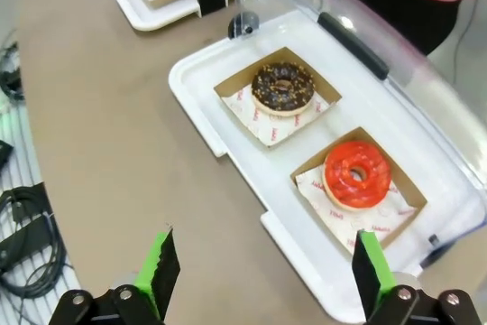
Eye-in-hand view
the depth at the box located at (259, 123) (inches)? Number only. 19
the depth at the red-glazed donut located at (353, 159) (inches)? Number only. 16
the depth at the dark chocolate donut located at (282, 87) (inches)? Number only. 19
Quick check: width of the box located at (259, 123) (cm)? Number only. 14
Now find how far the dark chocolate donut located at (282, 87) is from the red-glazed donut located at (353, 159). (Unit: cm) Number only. 15
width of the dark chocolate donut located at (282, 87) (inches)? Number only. 4
